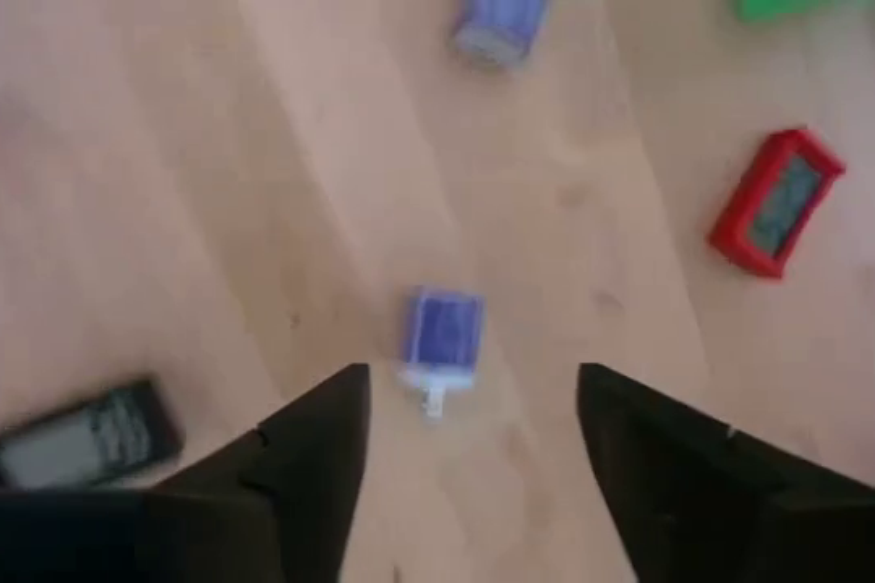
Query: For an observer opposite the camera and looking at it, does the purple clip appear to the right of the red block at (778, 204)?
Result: yes
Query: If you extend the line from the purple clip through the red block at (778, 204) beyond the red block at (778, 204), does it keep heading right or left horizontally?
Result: right
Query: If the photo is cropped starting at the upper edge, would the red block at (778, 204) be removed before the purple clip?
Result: yes
